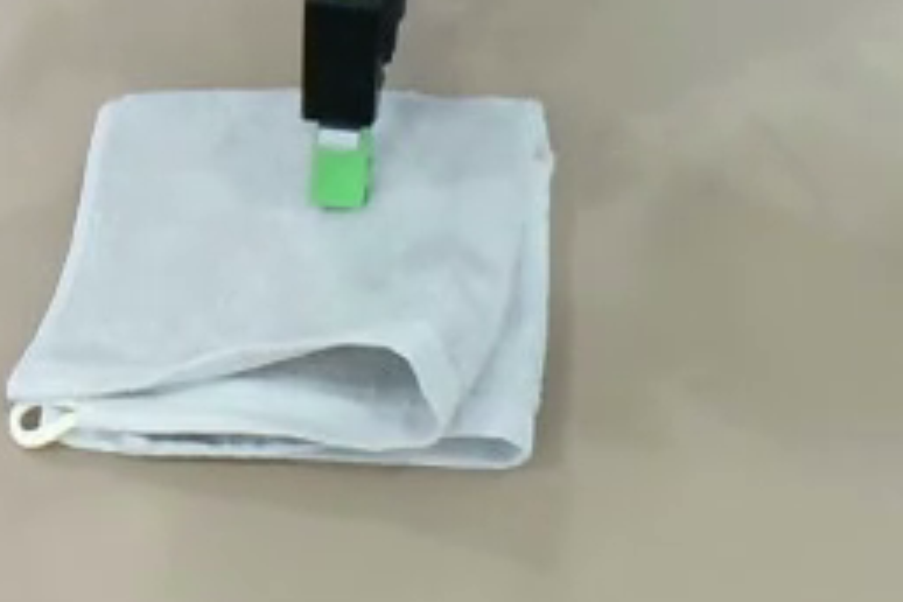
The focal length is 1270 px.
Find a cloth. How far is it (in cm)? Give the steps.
Position in the image: (229, 320)
Endpoints: (69, 266), (548, 285)
Apparent size = sqrt((548 - 69)**2 + (285 - 266)**2) = 479 px
True size ~ 20.0 cm
Distance = focal length * true size / apparent size = 1270 * 20.0 / 479 = 53.0 cm
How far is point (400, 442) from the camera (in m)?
0.462
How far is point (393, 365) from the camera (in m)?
0.486
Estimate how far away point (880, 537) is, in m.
0.446
